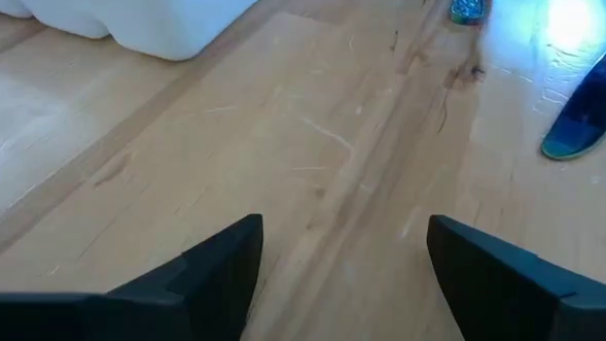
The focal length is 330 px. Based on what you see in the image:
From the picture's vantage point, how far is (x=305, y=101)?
0.531ft

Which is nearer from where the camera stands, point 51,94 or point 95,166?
point 95,166

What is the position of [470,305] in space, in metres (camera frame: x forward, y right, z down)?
(0.074, 0.038, 0.031)

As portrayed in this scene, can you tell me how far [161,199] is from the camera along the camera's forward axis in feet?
0.42

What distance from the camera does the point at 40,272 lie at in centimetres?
10.9

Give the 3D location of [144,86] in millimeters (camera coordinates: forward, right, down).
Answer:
(170, -81, -43)

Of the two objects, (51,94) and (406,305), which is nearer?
(406,305)

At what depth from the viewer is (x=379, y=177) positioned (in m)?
0.13

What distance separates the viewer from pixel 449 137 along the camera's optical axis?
0.15 m

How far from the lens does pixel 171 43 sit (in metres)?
0.17

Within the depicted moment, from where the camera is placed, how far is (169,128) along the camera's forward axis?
15.1cm

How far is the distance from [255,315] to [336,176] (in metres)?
0.06

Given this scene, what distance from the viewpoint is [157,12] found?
0.15 meters

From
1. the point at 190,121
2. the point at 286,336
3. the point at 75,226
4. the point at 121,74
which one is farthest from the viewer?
the point at 121,74

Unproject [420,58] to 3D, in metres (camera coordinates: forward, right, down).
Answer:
(0.184, 0.065, -0.062)

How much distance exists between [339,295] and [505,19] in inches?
8.23

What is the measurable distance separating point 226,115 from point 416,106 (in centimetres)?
9.0

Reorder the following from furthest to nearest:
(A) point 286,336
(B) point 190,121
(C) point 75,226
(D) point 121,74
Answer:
(D) point 121,74
(B) point 190,121
(C) point 75,226
(A) point 286,336

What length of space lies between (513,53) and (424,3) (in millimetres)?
70

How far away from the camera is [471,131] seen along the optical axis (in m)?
0.15

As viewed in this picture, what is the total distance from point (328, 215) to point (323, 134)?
4.2 cm

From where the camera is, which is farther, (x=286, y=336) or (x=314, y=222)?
(x=314, y=222)

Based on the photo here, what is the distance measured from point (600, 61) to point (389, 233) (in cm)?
16.4
